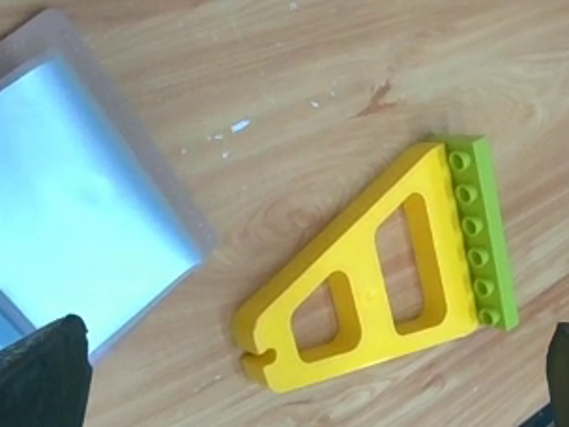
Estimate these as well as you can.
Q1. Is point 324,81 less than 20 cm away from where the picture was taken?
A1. No

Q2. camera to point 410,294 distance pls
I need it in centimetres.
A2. 38.5 cm

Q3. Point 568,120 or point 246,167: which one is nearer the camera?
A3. Point 246,167

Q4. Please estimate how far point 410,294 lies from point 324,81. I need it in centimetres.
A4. 11.2 cm

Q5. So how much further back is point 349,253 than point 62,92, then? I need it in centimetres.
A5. 8.8 cm

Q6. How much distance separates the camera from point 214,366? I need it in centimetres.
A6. 32.2 cm

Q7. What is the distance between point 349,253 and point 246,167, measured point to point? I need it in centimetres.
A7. 5.7 cm

